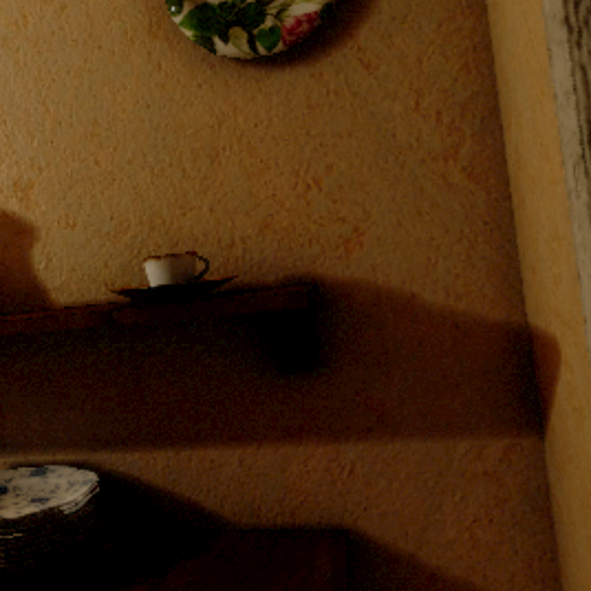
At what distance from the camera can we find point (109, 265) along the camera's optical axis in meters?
1.19

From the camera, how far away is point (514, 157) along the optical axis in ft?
3.53

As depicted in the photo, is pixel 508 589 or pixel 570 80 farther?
pixel 508 589

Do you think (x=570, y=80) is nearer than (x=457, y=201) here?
Yes

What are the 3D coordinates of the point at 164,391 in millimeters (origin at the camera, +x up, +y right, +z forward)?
(-162, -230, 1196)

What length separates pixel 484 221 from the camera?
1.14m

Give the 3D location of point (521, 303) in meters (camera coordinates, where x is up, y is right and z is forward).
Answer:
(-0.01, 0.32, 1.15)

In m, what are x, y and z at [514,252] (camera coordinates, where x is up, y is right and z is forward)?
(0.07, 0.31, 1.14)

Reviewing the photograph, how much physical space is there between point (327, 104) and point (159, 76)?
0.29 metres

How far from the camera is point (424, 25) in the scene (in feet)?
3.70

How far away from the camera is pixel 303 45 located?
45.0 inches

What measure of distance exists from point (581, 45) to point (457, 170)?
1.69ft

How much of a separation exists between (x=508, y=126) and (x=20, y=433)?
3.10 feet

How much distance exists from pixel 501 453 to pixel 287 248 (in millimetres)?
440

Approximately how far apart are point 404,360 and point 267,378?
0.70 ft

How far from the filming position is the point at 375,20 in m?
1.13

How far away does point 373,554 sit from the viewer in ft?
3.89

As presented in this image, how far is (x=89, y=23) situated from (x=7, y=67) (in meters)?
0.17

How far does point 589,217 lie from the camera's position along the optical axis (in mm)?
638

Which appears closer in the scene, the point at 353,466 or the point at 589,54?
the point at 589,54

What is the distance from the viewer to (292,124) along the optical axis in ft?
3.78
